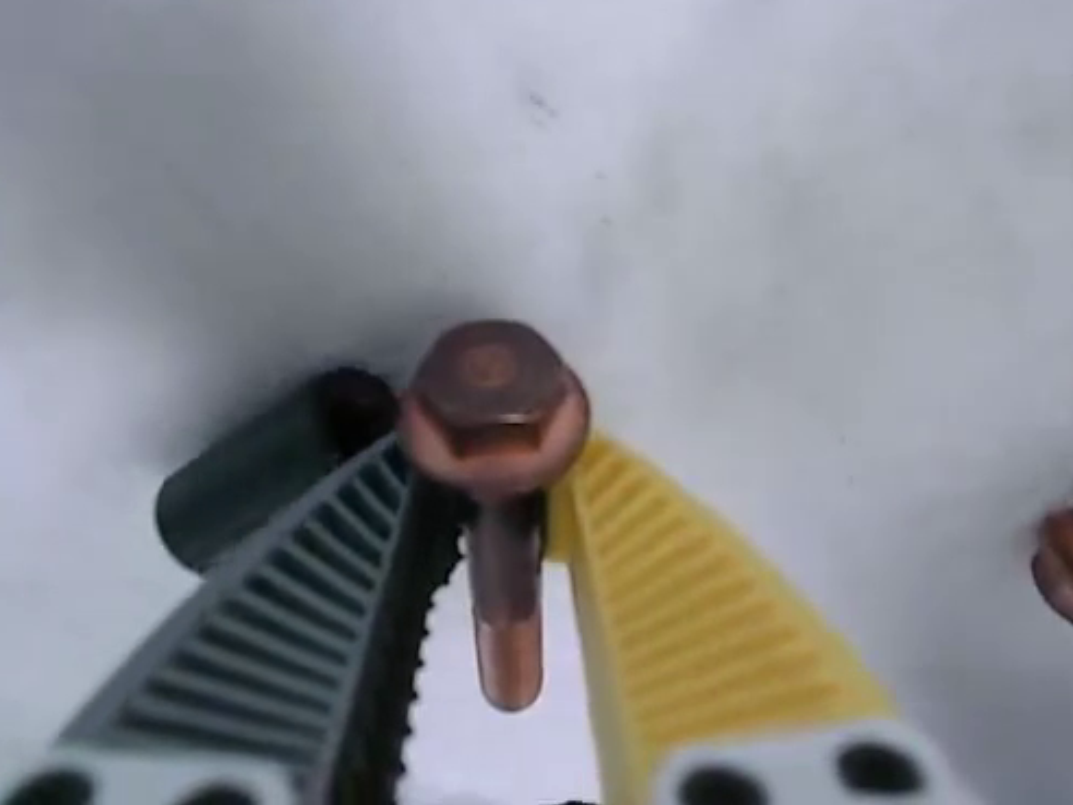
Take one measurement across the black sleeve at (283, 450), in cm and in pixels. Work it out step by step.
Physical size ≈ 3.9 cm
Endpoints: (164, 542), (380, 376)
Size in the image = √((380 − 164)² + (542 − 376)²) = 272 px
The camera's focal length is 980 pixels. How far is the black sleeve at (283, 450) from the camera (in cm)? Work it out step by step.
Distance = focal length × physical size ÷ size in the image = 980 × 3.9 ÷ 272 = 14.1 cm
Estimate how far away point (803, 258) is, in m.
0.122
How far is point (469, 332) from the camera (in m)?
0.119
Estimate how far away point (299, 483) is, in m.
0.128
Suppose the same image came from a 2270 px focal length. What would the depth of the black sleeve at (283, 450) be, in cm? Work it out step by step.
Distance = focal length × physical size ÷ size in the image = 2270 × 3.9 ÷ 272 = 32.5 cm
